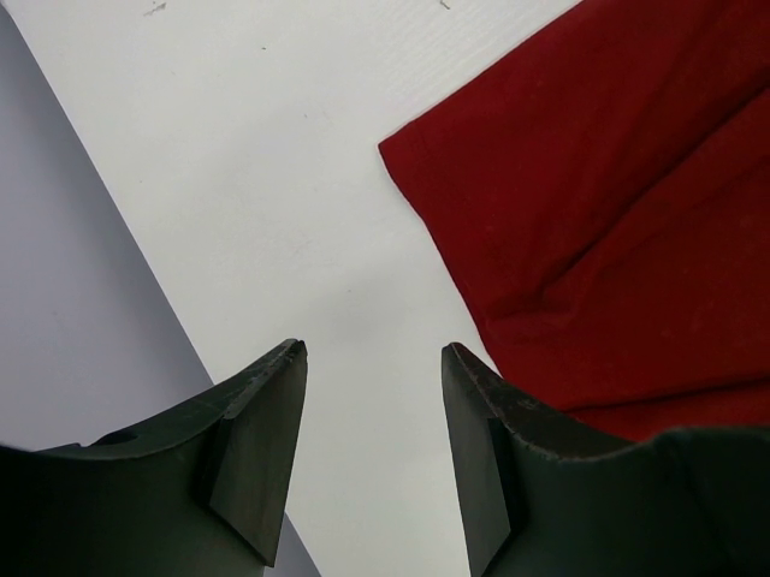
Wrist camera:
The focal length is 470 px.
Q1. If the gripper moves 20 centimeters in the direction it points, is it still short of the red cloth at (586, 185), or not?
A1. no

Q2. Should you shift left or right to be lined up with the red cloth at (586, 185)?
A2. right

